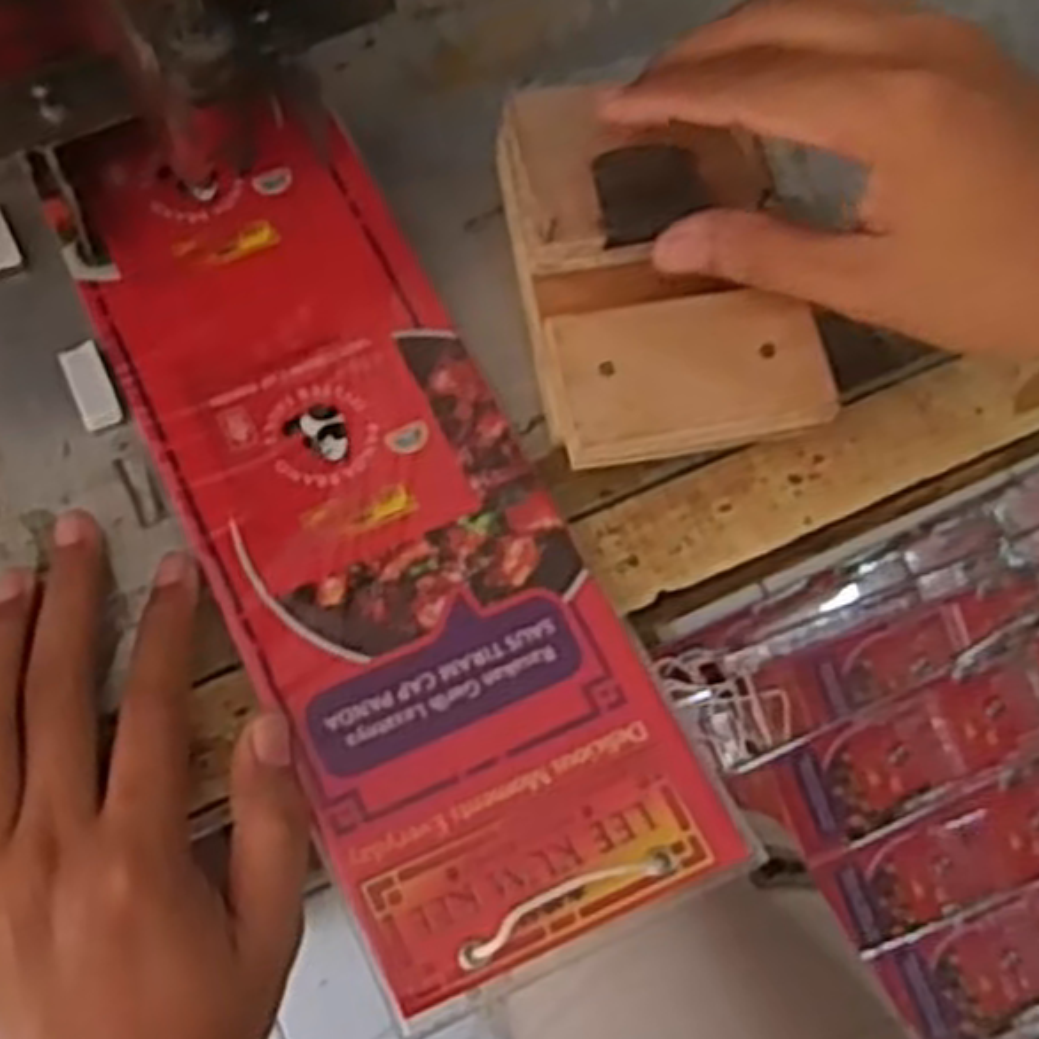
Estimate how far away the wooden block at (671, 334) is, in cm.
42.2
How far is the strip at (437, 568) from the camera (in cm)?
41.7
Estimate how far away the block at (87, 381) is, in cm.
42.6
